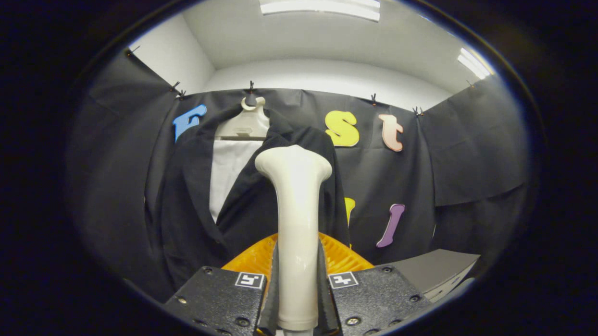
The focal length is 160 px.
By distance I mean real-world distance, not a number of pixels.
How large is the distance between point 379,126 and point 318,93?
0.448 metres

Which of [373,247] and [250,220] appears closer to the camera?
[250,220]

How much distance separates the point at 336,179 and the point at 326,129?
1.745 feet

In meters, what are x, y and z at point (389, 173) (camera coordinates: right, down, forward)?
(0.492, 0.032, 0.740)

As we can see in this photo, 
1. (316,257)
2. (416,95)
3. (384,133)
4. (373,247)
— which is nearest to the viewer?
(316,257)

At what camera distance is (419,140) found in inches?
31.32

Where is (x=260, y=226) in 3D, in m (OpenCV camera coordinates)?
(-0.065, 0.112, 0.237)

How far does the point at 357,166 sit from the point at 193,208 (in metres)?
0.720

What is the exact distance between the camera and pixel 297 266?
0.086m

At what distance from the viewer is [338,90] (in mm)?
1268

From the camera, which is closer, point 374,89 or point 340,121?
point 340,121

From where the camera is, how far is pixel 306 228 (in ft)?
0.362

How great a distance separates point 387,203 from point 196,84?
247.5 centimetres

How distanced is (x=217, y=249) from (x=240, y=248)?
0.047 metres

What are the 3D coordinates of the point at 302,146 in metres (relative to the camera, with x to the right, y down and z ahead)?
(0.006, -0.049, 0.306)

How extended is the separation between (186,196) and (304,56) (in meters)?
2.155

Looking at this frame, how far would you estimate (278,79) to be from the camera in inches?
54.80

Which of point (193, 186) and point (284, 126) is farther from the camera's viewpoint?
point (284, 126)

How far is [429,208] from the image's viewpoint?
2.170 feet

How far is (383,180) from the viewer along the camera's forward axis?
0.727m

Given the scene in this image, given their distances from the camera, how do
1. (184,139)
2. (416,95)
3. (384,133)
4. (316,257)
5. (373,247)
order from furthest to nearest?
1. (416,95)
2. (384,133)
3. (373,247)
4. (184,139)
5. (316,257)

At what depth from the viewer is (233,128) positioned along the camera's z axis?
0.335 metres

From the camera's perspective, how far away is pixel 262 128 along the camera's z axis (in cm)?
33.7
